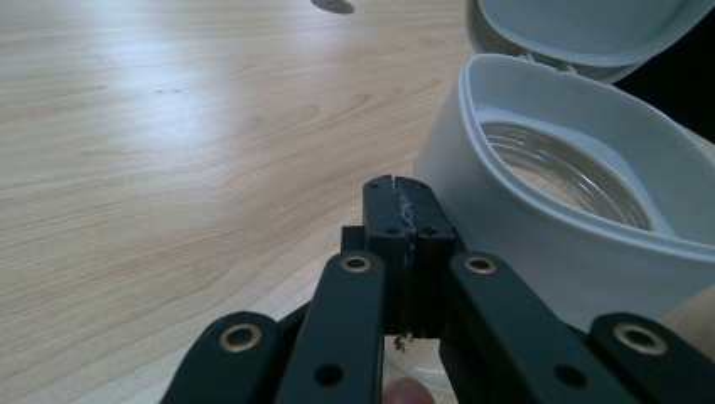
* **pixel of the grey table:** not in view
* **pixel of the light wooden table:** (169, 152)
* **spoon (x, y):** spoon not found
